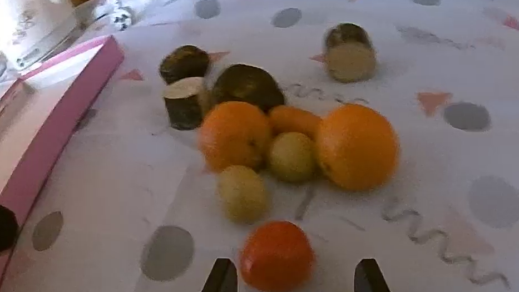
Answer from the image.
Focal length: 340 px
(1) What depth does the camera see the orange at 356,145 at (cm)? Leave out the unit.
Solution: 14.7
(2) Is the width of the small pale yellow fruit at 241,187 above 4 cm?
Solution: no
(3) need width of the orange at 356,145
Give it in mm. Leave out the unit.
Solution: 38
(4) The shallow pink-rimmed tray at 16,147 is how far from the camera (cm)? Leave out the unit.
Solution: 26.5
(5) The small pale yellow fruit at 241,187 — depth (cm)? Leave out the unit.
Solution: 15.5
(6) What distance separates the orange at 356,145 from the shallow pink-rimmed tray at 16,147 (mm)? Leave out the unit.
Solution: 333
